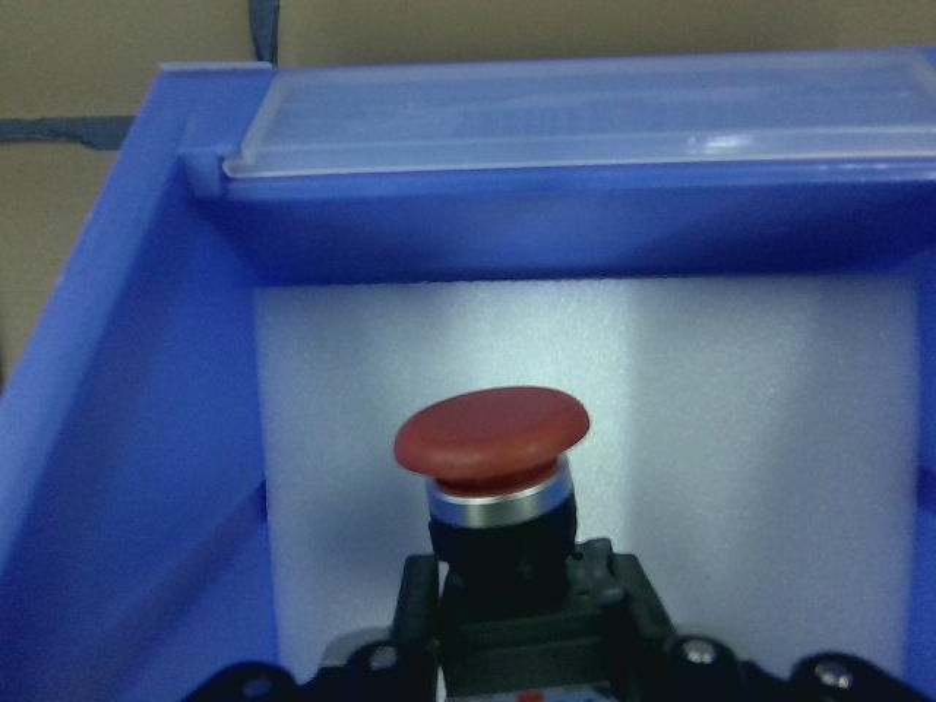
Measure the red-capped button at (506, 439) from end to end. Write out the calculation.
Actual size ≈ 4.2 cm
Opposite edges: (393, 450), (587, 432)
Apparent size = √((587 − 393)² + (450 − 432)²) = 195 px
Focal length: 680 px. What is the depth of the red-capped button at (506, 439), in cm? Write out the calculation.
Distance = focal length × actual size / apparent size = 680 × 4.2 / 195 = 14.6 cm
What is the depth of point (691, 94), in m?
0.147
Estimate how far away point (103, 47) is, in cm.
20.3
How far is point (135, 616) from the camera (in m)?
0.119
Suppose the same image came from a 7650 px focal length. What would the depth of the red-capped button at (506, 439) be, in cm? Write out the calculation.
Distance = focal length × actual size / apparent size = 7650 × 4.2 / 195 = 164.8 cm
